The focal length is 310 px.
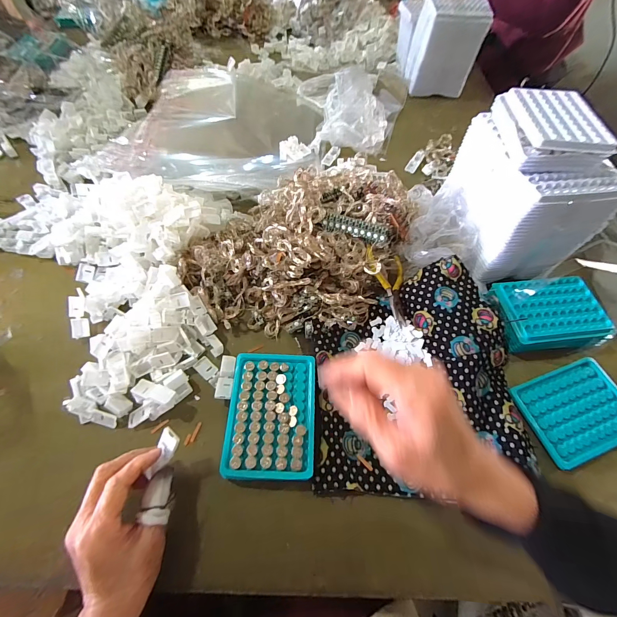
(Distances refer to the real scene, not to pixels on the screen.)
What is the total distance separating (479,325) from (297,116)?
22.57 inches

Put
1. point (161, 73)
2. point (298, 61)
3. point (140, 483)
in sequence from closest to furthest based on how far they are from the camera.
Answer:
point (140, 483) < point (161, 73) < point (298, 61)

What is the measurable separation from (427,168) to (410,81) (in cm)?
30.6

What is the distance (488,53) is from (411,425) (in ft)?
4.563

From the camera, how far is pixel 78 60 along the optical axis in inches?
27.42

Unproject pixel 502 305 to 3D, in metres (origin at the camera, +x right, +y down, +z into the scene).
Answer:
(0.268, -0.004, 0.425)

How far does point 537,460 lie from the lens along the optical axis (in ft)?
1.168

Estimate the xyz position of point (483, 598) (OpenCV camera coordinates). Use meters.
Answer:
(0.168, 0.279, 0.296)

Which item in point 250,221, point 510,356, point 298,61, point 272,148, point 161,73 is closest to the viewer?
point 510,356

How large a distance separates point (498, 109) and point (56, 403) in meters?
0.673

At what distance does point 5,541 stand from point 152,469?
6.53 inches

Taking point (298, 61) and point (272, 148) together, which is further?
point (298, 61)

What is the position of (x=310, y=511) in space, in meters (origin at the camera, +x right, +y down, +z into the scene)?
(0.003, 0.216, 0.327)

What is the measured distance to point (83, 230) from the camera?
449 mm

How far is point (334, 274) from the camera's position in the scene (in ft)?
1.490

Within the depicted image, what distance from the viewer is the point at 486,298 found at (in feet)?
1.461

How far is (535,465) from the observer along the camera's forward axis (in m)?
0.348

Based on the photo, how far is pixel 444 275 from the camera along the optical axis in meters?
0.422

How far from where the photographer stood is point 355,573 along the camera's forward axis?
0.302 metres

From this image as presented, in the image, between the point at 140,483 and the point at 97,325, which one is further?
the point at 97,325

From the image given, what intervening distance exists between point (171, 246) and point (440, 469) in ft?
1.403

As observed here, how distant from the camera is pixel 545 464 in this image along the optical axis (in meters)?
0.354

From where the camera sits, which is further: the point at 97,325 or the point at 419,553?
the point at 97,325
